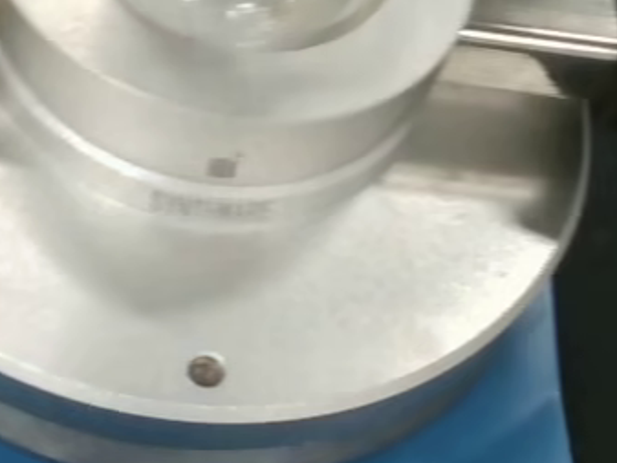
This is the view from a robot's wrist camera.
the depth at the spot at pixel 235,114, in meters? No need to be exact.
0.16

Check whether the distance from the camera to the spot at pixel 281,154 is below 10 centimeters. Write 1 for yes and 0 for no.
0

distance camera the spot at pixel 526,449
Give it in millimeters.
206

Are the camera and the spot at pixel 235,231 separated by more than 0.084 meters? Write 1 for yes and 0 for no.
1

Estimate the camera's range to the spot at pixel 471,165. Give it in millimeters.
195

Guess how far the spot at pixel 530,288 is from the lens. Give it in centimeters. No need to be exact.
19

